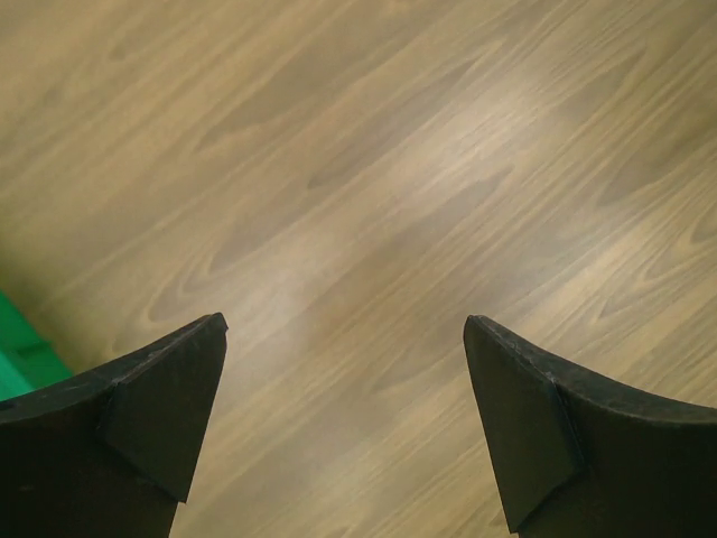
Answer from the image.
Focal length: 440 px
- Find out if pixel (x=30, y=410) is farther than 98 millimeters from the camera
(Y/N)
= N.
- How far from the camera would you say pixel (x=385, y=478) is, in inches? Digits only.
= 12.9
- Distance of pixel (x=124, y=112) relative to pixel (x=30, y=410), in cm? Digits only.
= 31.4
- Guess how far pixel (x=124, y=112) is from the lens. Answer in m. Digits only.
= 0.323
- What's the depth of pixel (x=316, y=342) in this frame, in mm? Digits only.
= 326
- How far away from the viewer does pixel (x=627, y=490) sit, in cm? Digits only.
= 6.2
